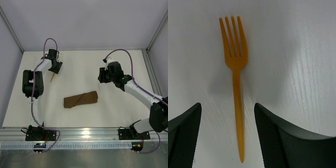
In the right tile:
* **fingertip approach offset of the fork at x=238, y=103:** 0.6cm
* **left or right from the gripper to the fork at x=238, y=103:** Right
